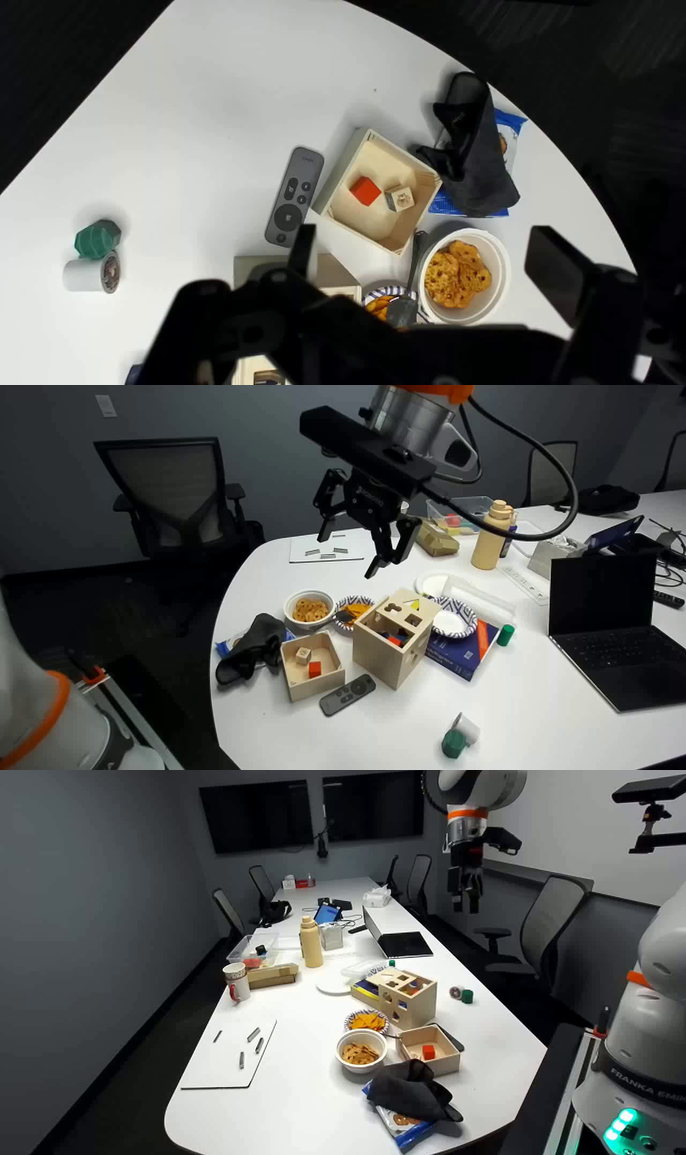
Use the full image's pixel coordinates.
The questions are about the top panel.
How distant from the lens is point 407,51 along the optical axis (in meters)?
0.577

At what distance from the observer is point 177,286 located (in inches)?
20.75

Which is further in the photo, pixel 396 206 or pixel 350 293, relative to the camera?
pixel 396 206

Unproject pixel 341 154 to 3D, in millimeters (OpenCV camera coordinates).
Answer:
(-6, -57, 566)

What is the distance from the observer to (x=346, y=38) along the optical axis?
0.551 meters

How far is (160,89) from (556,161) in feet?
2.051

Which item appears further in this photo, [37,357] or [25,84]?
[25,84]

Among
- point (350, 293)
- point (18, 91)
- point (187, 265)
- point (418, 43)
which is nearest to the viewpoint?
point (350, 293)

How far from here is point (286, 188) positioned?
1.788ft

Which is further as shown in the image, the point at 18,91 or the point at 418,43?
the point at 18,91

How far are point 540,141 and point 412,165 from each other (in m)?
0.252

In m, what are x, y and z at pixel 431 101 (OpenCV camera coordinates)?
(0.132, -0.140, 0.596)

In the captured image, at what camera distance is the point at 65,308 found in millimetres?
495

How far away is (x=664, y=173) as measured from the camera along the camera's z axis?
1.773 m

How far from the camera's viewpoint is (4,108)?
109.8cm

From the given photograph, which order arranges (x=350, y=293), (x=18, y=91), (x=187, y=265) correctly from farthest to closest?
(x=18, y=91) > (x=187, y=265) > (x=350, y=293)

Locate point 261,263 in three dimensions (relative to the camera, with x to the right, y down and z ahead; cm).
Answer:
(-11.2, 9.4, 52.9)

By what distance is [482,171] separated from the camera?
22.07 inches

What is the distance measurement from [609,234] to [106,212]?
0.820m

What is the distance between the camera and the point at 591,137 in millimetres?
1653

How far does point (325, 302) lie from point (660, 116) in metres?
2.174

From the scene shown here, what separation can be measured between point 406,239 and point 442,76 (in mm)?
255

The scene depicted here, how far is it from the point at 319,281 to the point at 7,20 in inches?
48.57
